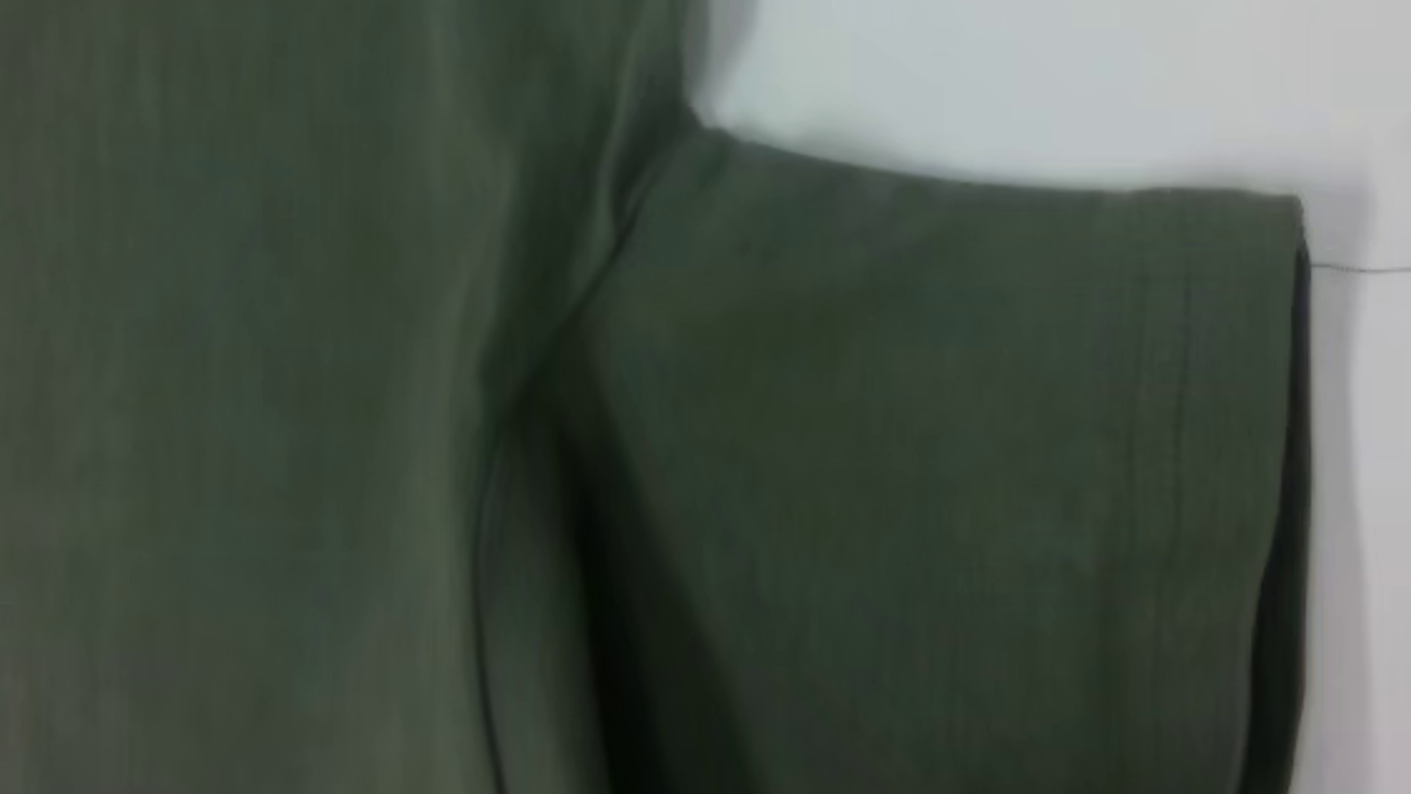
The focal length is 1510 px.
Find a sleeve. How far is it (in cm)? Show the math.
Pixel: (942, 455)
Opposite edges: (583, 519), (1304, 519)
Span in the image = 1304 - 583 = 721 px
True span ≈ 10.1 cm
Depth = focal length * true span / span in the image = 1510 * 10.1 / 721 = 21.2 cm
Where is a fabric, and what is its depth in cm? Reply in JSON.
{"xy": [398, 468], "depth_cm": 25.3}
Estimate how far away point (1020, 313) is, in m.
0.211
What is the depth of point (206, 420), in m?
0.278
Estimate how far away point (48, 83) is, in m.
0.320
